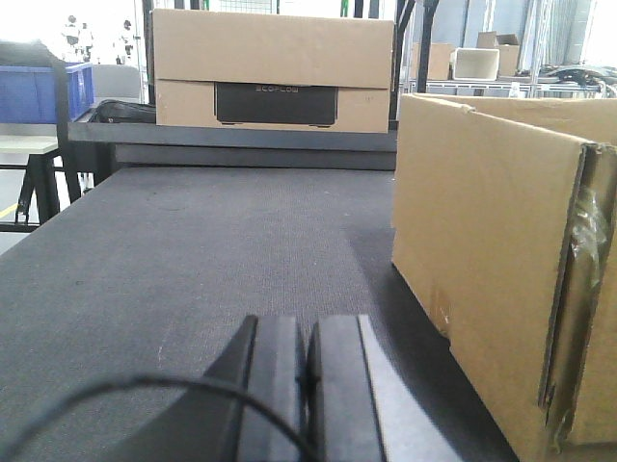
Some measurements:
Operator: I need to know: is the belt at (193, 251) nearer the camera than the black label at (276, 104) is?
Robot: yes
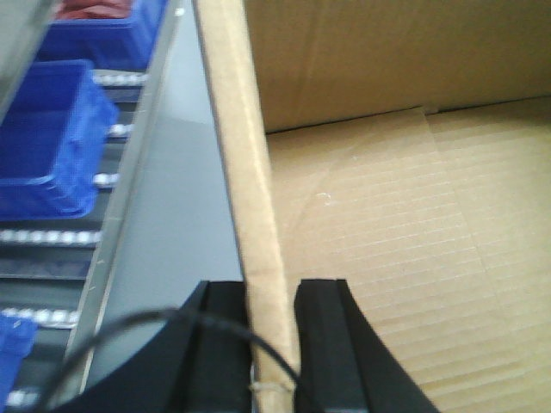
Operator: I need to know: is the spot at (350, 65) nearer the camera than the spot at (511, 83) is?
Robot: yes
